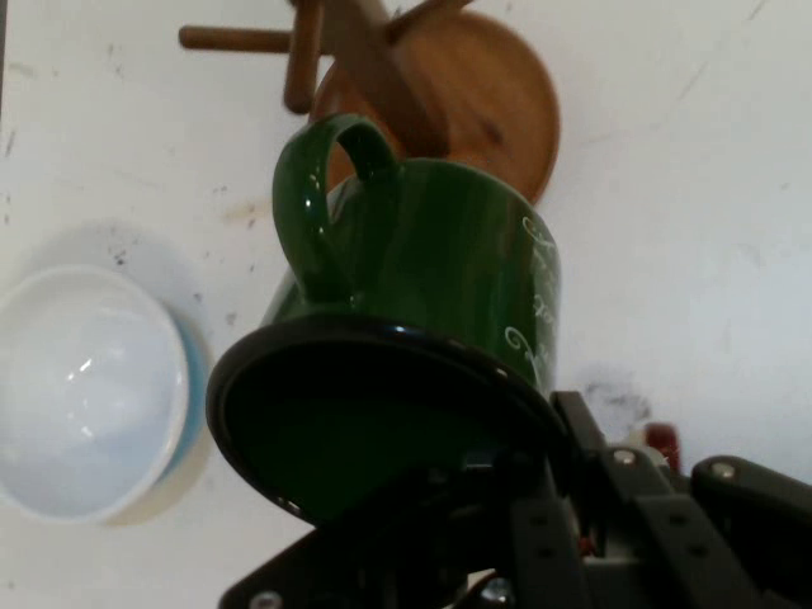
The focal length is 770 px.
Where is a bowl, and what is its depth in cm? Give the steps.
Location: (88, 393)
Endpoints: (102, 268), (102, 520)
Apparent size = 520 - 268 = 252 px
Real size ≈ 14.2 cm
Depth = focal length * real size / apparent size = 770 * 14.2 / 252 = 43.4 cm
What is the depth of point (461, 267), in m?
0.166
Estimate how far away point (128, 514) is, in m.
0.485
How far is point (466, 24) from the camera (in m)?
0.451
